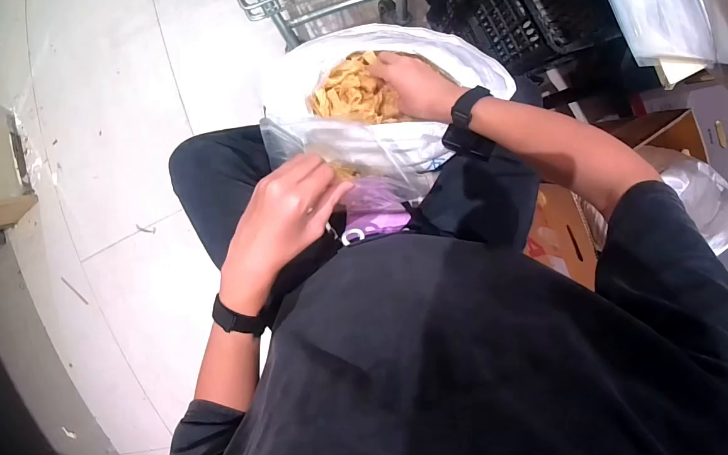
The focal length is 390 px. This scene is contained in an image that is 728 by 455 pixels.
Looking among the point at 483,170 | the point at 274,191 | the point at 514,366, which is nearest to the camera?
the point at 514,366

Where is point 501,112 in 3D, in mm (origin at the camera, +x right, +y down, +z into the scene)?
(151, -128, 397)

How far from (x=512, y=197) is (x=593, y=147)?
25.7 centimetres

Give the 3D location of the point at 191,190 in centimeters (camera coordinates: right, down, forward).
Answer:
(-28.2, -6.2, 59.0)

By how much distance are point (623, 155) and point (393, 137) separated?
309mm

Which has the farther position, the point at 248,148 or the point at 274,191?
the point at 248,148

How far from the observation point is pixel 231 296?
1.234 feet

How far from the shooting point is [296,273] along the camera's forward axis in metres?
0.564

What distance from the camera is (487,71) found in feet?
1.814

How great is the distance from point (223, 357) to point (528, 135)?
0.402m

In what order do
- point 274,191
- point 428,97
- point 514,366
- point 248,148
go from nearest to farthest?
point 514,366, point 274,191, point 428,97, point 248,148

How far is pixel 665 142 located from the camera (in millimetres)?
735

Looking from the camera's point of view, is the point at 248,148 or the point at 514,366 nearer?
the point at 514,366

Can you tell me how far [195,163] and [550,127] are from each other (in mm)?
513

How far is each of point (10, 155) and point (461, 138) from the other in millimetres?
1513

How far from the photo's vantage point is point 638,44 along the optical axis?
0.357 metres

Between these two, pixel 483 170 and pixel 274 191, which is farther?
pixel 483 170

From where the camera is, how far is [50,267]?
1067mm

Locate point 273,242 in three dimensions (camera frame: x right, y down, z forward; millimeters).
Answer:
(-85, 14, 360)

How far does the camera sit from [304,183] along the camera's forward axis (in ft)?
1.154

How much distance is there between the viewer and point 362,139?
1.740ft

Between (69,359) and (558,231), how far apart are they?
1.688 metres

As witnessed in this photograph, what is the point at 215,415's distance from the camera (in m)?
0.366
